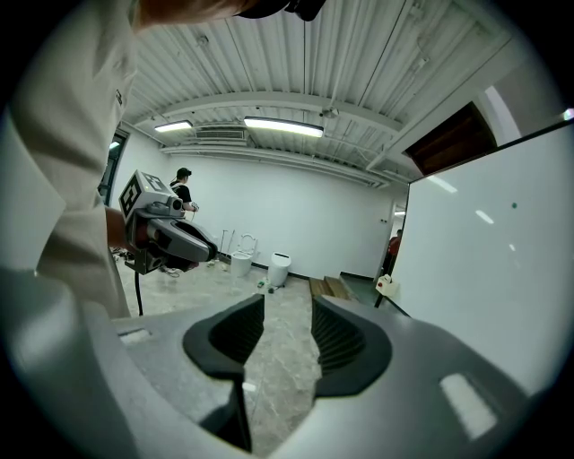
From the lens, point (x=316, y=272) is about 3041 millimetres away.
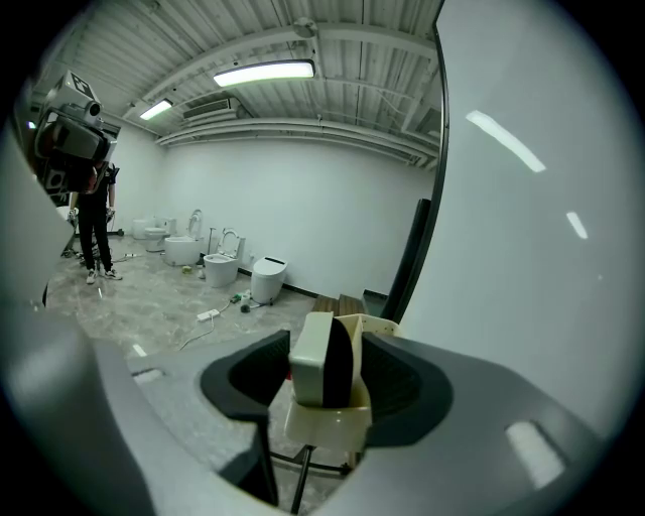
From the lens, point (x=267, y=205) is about 2368 millimetres away.
